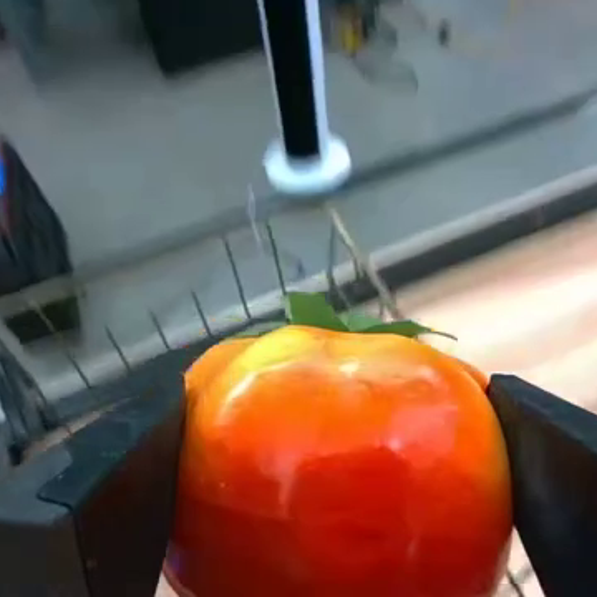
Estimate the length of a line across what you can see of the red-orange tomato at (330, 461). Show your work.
True size ≈ 5.6 cm
Opposite edges: (181, 461), (506, 461)
Size in pixels = 506 - 181 = 325 px
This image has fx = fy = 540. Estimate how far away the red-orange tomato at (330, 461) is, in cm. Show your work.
Depth = focal length · true size / size in pixels = 540 · 5.6 / 325 = 9.3 cm
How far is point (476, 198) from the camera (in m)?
1.712
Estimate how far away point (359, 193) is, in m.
1.806
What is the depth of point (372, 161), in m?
1.897
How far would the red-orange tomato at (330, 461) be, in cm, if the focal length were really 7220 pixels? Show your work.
Depth = focal length · true size / size in pixels = 7220 · 5.6 / 325 = 124.4 cm
